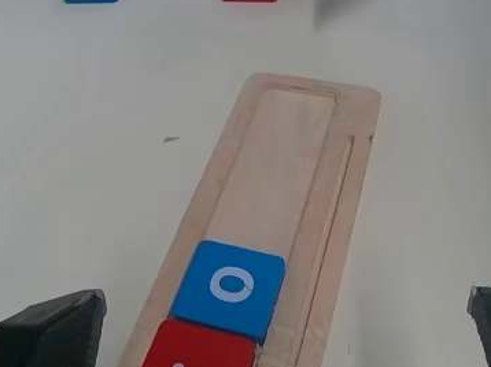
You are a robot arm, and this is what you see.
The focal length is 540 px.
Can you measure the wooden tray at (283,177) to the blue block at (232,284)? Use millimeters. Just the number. 52
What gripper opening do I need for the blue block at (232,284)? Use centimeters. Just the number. 2.8
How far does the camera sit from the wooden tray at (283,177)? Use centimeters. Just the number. 19.0
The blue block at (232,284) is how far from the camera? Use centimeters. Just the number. 15.6
